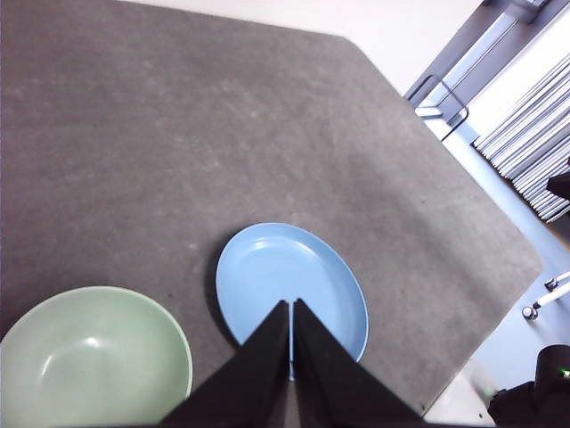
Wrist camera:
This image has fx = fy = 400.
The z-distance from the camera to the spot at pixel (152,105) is 57.8 cm.
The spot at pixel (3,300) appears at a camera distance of 34.4 cm.
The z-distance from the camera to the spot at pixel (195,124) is 60.1 cm.
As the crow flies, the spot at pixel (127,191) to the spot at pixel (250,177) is 18.1 cm.
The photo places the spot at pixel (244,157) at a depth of 61.4 cm.
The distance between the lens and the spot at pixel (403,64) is 154.7 cm.
